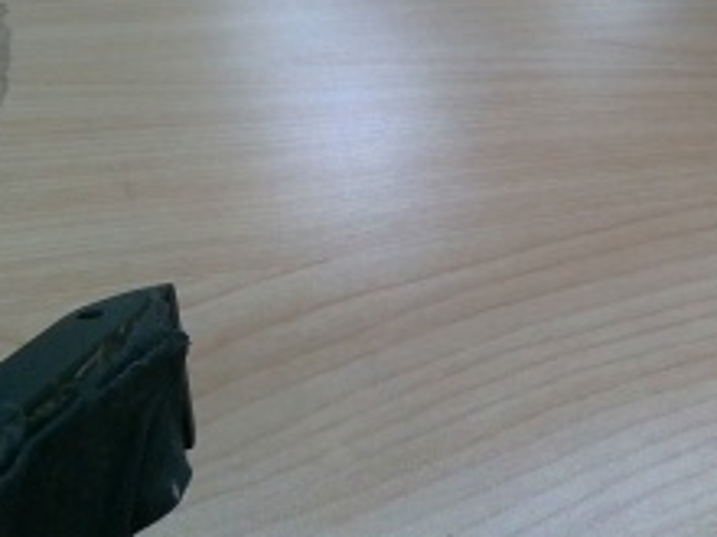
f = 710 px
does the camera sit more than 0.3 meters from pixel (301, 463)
no
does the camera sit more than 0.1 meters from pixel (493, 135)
yes
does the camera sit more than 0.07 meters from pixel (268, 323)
yes
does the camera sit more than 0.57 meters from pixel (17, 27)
no
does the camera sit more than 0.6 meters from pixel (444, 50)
no
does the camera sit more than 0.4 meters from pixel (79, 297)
no
